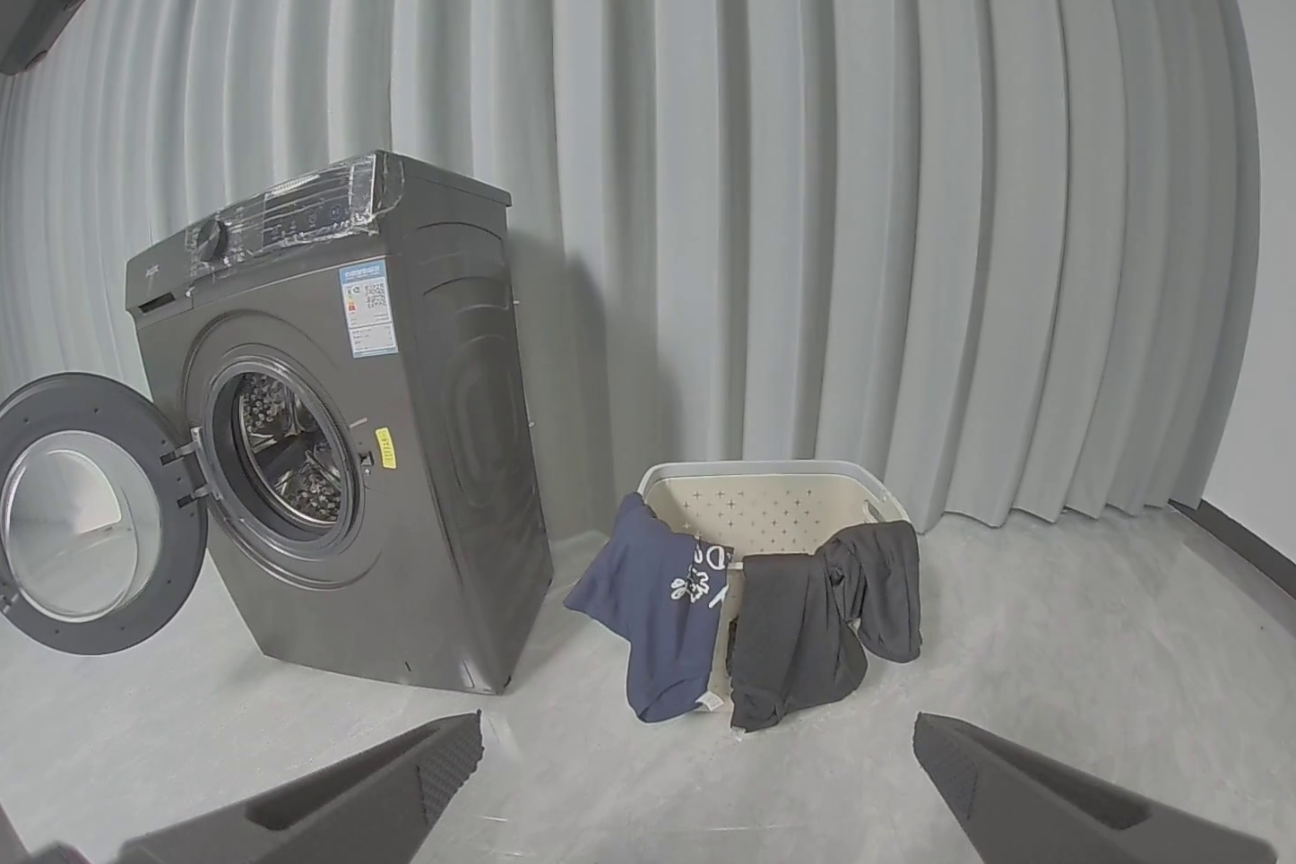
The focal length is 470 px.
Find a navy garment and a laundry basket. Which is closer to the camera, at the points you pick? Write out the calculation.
Navy garment: pixel (658, 583), depth ≈ 56.6 cm
Laundry basket: pixel (747, 507), depth ≈ 83.3 cm
Depths: 56.6 < 83.3
Closer to the camera: navy garment
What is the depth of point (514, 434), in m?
0.845
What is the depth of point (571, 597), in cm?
65.7
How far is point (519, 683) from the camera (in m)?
0.793
